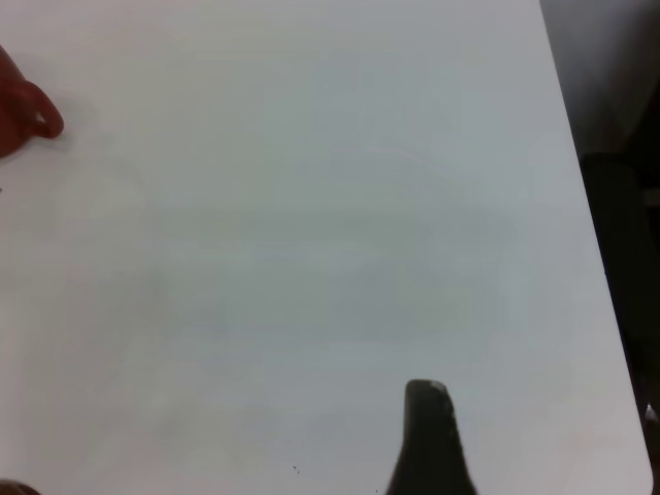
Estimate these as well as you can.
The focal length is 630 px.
| greater camera distance (the spot at pixel x=456, y=362, the spot at pixel x=519, y=188) | the spot at pixel x=519, y=188 |
| 3D dist the spot at pixel x=279, y=390 to the red cup near x=21, y=114 | 32.2 centimetres |
| the red cup near x=21, y=114 z distance from camera | 53.8 centimetres |
| the spot at pixel x=279, y=390 vs the spot at pixel x=472, y=171 closest | the spot at pixel x=279, y=390 |
| the spot at pixel x=294, y=158 z distance from camera | 57.3 centimetres |
